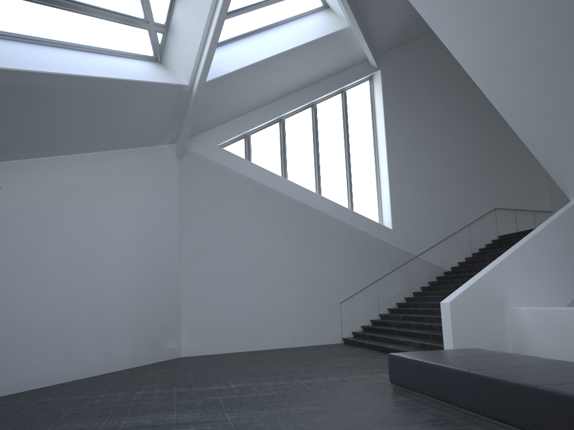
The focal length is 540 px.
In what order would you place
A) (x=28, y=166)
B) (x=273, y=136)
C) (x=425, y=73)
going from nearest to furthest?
(x=28, y=166) → (x=273, y=136) → (x=425, y=73)

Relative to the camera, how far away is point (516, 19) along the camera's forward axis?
9816 millimetres

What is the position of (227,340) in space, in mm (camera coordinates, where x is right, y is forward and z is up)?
(-1699, 15231, -3596)

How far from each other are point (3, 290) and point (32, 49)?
172 inches

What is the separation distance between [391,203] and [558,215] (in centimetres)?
613

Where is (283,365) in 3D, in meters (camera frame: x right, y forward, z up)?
(-0.09, 11.80, -3.33)

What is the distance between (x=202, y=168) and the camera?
1571 centimetres

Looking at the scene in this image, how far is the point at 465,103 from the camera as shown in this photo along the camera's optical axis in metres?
21.4

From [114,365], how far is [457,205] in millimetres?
13784

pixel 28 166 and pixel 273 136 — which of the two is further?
pixel 273 136

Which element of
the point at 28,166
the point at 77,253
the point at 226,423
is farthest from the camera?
the point at 77,253

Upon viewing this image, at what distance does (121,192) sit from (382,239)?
366 inches

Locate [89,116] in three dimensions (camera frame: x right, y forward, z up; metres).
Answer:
(-4.12, 11.13, 2.04)

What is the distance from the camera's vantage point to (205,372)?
437 inches

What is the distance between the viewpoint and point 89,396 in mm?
8715

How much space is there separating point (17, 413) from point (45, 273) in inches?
131

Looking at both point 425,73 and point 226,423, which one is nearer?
point 226,423

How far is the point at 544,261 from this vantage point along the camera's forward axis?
1285cm

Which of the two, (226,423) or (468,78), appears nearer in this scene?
(226,423)

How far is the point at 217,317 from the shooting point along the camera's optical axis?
1520 centimetres

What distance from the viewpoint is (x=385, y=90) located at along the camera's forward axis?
19541 mm

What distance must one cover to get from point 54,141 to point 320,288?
9275 mm

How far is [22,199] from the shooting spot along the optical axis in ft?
32.7
